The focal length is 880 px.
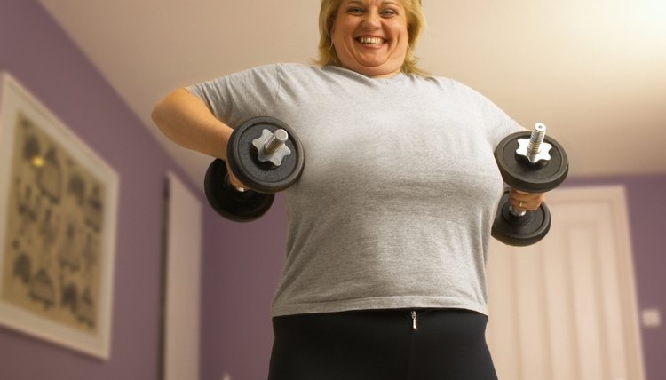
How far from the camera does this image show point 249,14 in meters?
3.61

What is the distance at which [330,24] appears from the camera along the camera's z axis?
1.30 m

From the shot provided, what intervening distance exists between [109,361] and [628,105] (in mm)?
2891

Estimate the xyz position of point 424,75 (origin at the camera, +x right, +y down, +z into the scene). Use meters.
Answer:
(0.14, -0.17, 1.31)

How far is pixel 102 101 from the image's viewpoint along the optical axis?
4098 mm

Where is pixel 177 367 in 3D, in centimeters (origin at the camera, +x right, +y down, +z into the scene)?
(-88, 100, 495)

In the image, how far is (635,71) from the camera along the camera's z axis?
4.19 metres

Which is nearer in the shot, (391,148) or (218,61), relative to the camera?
(391,148)

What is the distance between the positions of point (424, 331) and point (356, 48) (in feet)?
1.38

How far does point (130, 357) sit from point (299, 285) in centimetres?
347

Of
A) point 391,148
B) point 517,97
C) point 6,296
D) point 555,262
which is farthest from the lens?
point 555,262

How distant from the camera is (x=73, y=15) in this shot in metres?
3.57

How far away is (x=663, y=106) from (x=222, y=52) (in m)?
2.33

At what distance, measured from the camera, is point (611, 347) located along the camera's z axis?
17.2ft

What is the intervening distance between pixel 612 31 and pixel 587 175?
1.97m

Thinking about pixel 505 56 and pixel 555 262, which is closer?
pixel 505 56

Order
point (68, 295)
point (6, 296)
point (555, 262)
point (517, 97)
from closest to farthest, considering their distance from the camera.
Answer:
point (6, 296) < point (68, 295) < point (517, 97) < point (555, 262)

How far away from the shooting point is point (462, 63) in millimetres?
4086

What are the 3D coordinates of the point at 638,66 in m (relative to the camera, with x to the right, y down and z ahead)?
(1.43, -0.58, 4.13)

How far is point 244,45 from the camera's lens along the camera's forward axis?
3.86 metres

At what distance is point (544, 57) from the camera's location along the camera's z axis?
159 inches

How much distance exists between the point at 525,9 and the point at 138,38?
1.63m

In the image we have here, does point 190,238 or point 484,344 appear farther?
point 190,238
